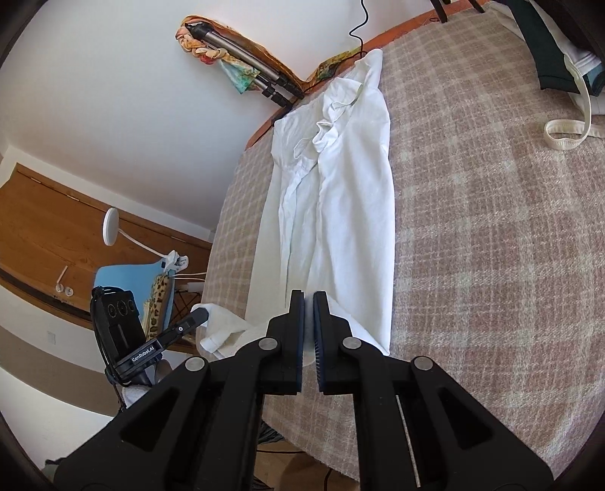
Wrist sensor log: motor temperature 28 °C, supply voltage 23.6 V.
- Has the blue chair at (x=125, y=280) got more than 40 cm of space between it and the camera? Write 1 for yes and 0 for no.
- 1
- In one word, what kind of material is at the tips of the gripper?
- Cloth
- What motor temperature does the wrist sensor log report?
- 28 °C
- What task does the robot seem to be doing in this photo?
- It seems to be handling or folding a piece of white cloth laid on a checked surface.
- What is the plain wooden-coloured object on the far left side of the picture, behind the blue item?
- It is a brown wooden door.
